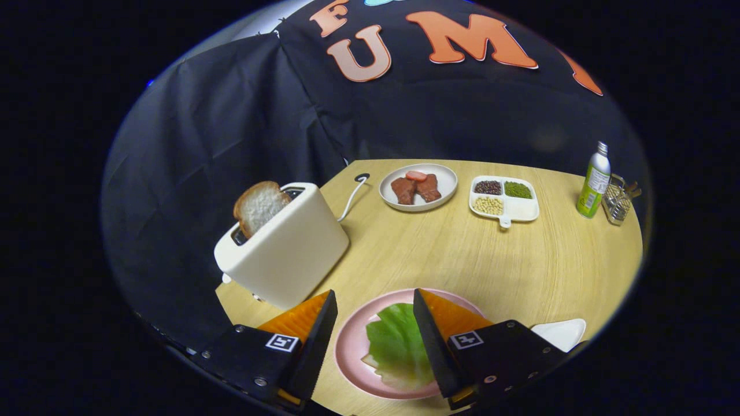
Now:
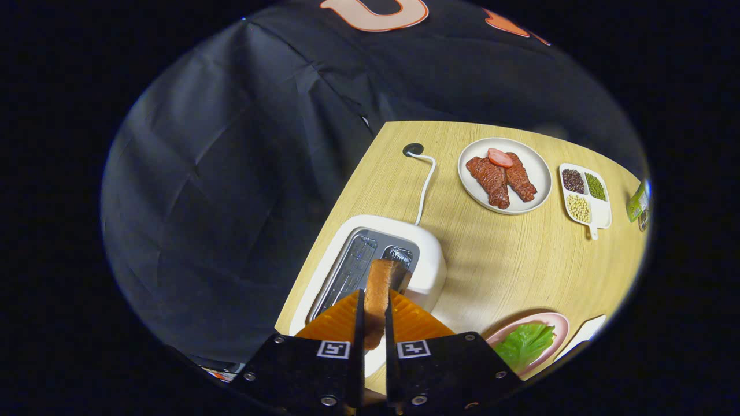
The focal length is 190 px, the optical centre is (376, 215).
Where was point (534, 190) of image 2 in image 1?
[438, 195]
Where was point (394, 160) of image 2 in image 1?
[346, 184]
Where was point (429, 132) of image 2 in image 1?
[379, 166]
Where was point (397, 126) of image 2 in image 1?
[359, 163]
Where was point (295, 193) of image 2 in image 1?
hidden
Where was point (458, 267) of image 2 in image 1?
[356, 251]
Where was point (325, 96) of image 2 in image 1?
[317, 134]
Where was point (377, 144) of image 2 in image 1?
[340, 174]
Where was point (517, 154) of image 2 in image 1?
[434, 173]
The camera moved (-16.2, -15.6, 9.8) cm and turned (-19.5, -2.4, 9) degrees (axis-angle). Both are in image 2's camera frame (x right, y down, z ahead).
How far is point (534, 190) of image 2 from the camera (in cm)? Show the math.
In image 1: (438, 195)
Lens distortion: too large to triangulate
Depth by eye ≈ 26.2 cm
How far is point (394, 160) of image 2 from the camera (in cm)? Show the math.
In image 1: (346, 184)
Lens distortion: too large to triangulate
Depth by eye ≈ 48.6 cm
